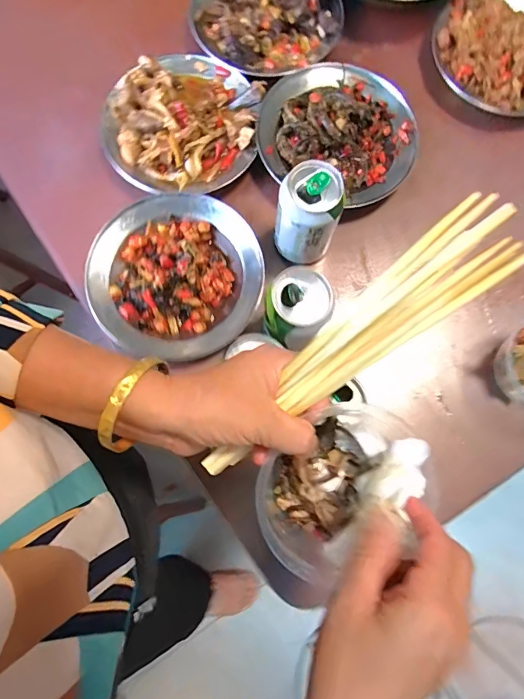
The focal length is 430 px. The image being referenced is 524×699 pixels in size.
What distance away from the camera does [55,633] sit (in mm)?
207

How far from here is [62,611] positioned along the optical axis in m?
0.215

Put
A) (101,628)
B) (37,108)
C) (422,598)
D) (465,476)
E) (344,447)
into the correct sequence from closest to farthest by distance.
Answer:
(422,598), (101,628), (344,447), (465,476), (37,108)

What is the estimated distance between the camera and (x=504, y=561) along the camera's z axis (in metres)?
1.120

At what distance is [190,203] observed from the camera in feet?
1.618

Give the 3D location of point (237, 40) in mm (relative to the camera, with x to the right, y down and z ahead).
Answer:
(-29, -374, 525)

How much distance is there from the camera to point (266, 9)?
1.785 feet

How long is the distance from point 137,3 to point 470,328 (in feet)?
2.281

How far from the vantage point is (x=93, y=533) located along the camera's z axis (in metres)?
0.264

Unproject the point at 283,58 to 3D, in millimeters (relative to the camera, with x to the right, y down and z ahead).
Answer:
(28, -373, 556)

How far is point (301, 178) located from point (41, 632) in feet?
1.277

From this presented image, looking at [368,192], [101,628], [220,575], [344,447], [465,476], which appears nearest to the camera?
[101,628]

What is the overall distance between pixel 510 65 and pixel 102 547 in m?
0.676

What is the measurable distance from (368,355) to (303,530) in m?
0.143

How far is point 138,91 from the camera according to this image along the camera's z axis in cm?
50.6

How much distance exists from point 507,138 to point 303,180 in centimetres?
31.7

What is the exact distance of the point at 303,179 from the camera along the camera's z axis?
0.414 meters

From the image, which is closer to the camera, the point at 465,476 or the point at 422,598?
the point at 422,598

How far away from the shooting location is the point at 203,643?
1.201 meters

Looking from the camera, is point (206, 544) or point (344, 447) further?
point (206, 544)

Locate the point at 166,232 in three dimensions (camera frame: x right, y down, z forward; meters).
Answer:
(-0.112, -0.136, 0.505)

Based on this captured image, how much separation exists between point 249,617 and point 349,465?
44.54 inches

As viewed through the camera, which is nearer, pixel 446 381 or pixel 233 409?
pixel 233 409
